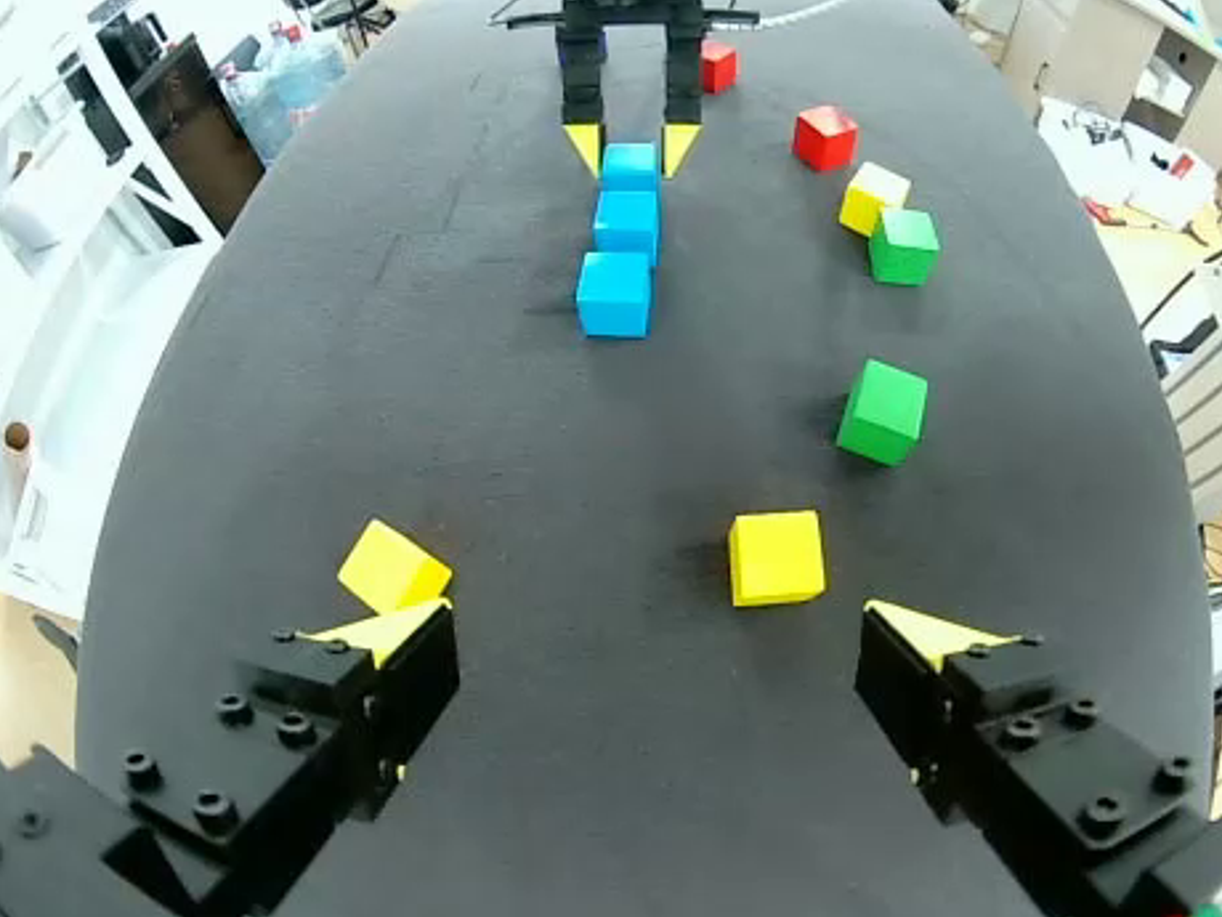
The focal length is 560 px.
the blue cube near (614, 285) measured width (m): 0.033
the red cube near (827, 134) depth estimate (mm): 306
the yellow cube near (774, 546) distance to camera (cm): 19.4
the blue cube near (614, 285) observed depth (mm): 252
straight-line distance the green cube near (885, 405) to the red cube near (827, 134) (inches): 7.5
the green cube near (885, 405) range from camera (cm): 21.9
